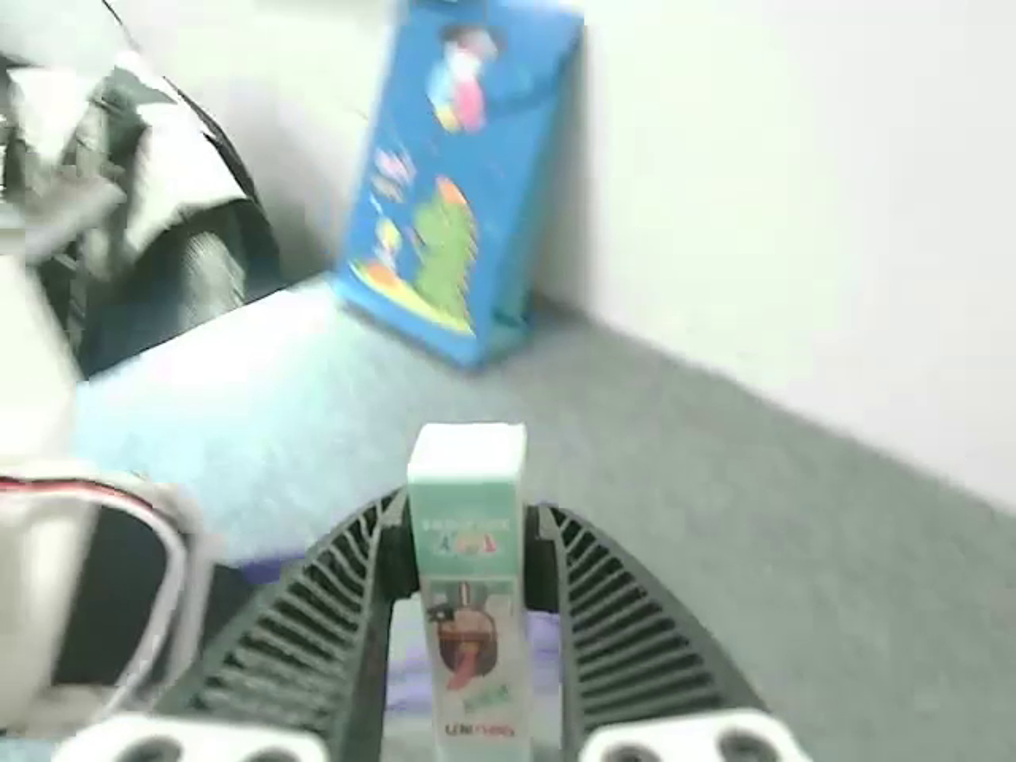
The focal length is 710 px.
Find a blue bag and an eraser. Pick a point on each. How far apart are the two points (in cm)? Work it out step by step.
Blue bag: at (462, 177), depth: about 57.4 cm
Eraser: at (464, 589), depth: about 12.3 cm
Gap across the image: about 20.4 cm
Depth gap = 57.4 - 12.3 = 45.1 cm
Total distance = sqrt(gap across the image^2 + depth gap^2) = sqrt(20.4^2 + 45.1^2) = 49.5 cm
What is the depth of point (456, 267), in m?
0.579
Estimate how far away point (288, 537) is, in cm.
44.5
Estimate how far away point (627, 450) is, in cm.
49.2
